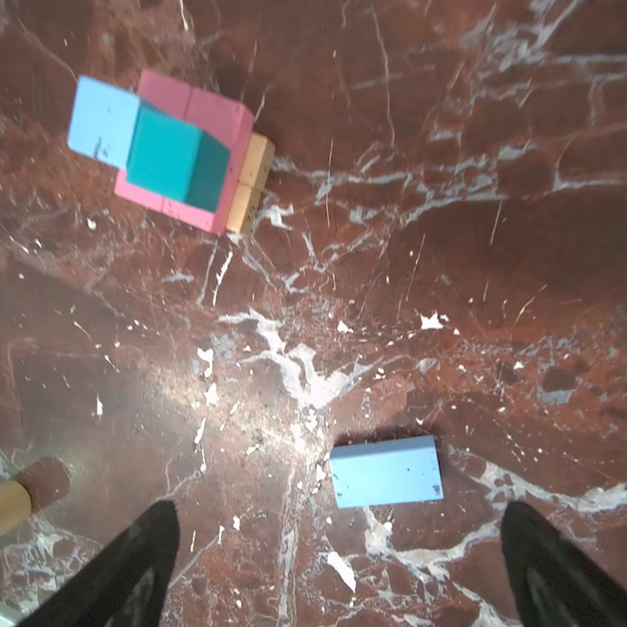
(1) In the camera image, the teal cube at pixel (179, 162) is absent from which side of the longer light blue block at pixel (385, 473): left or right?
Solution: right
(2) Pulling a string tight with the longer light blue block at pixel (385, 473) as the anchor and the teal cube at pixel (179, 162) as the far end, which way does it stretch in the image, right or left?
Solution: left
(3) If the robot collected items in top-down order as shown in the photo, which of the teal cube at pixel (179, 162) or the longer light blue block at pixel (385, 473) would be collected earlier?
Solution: the teal cube
